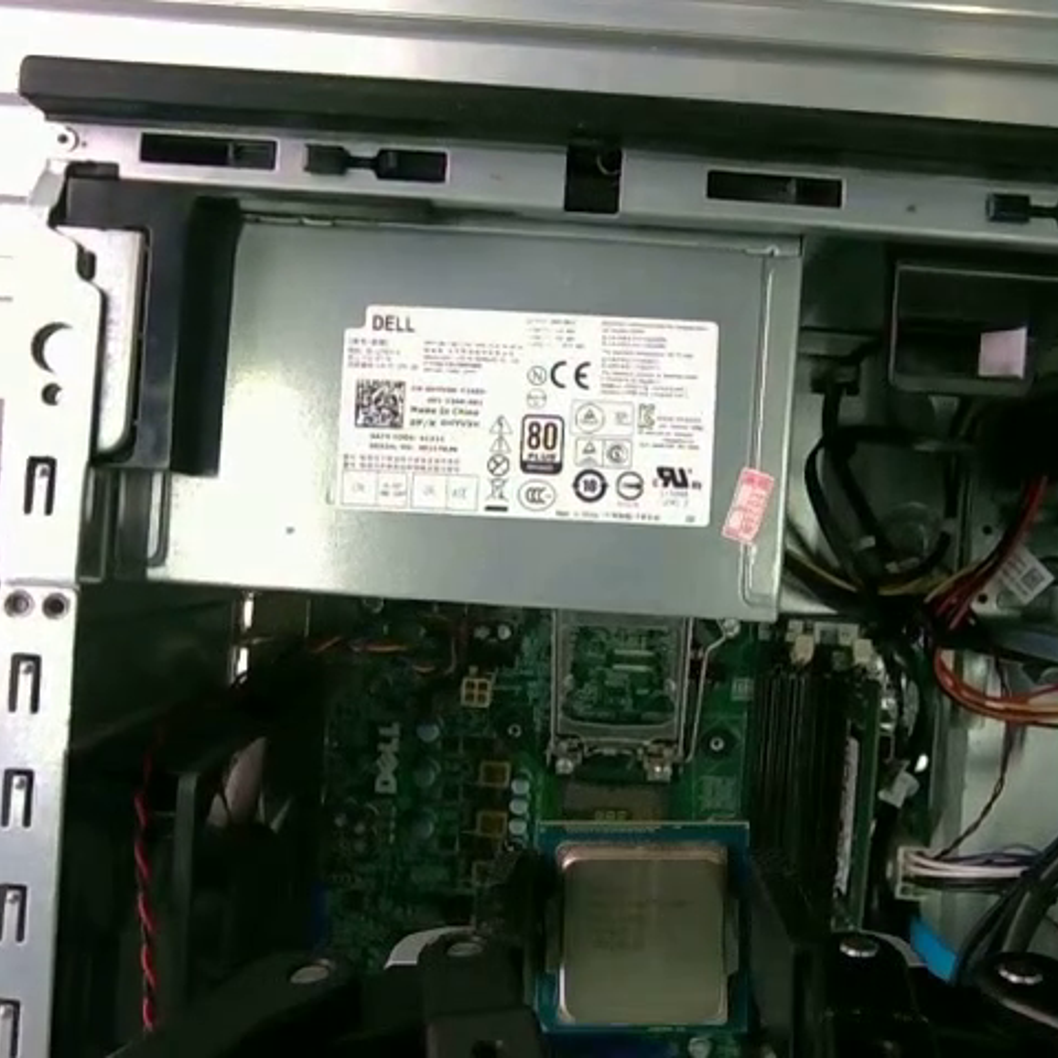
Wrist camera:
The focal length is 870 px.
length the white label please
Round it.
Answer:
8 cm
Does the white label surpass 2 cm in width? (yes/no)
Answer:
yes
